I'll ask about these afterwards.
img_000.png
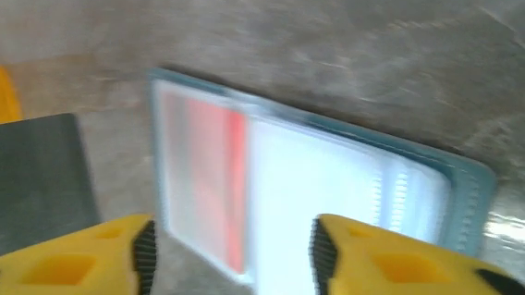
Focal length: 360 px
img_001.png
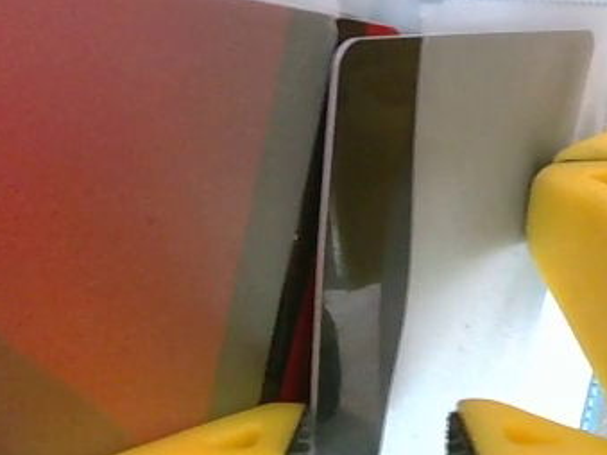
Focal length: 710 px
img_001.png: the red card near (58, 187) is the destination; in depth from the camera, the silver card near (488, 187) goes closer
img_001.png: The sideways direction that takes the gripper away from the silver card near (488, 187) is left.
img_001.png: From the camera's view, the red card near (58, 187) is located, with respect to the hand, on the left.
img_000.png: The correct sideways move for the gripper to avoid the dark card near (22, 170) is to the right.
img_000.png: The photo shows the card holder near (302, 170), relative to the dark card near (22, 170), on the right.
